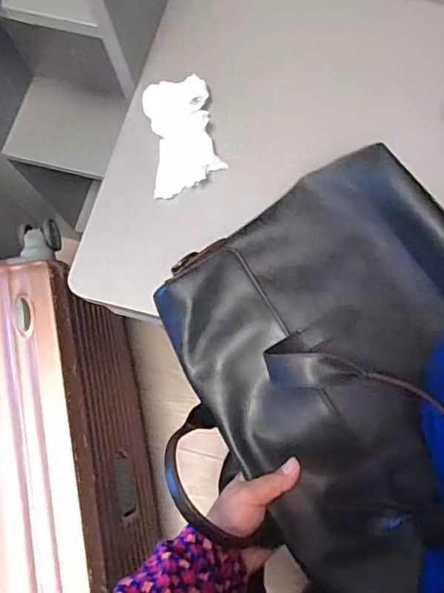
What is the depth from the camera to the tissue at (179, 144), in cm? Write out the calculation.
Edges: (165, 81), (192, 188)
Actual size across the view: about 12.6 cm
Size in the image = sqrt((192 - 165)^2 + (188 - 81)^2) = 110 px
Focal length: about 500 px
Distance from the camera = focal length * actual size / size in the image = 500 * 12.6 / 110 = 57.3 cm
